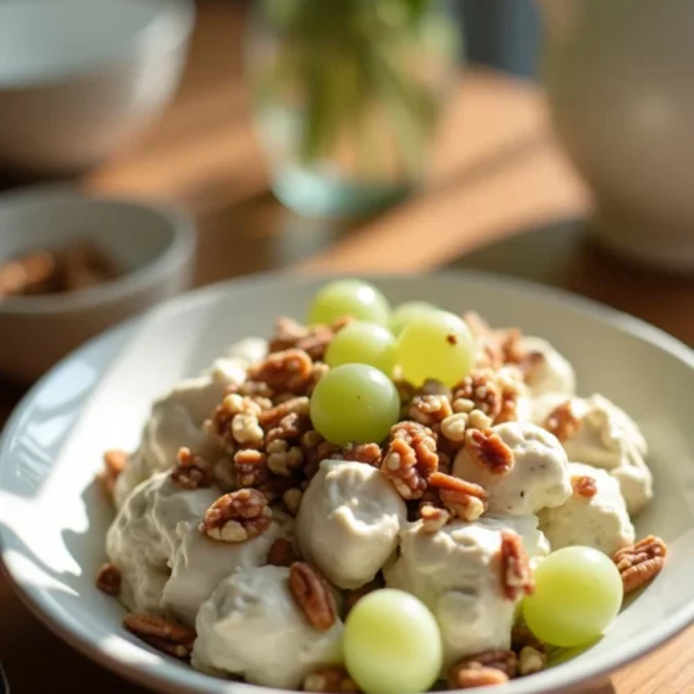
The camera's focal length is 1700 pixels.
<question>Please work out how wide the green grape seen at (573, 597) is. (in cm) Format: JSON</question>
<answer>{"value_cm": 2.0}</answer>
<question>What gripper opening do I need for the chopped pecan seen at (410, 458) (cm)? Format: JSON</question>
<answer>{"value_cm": 1.1}</answer>
